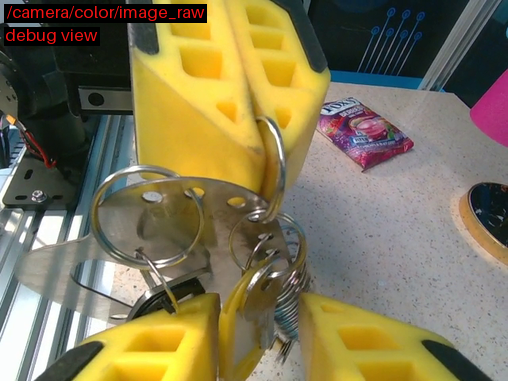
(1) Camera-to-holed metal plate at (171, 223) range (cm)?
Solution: 7.5 centimetres.
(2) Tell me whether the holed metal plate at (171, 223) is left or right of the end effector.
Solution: Left.
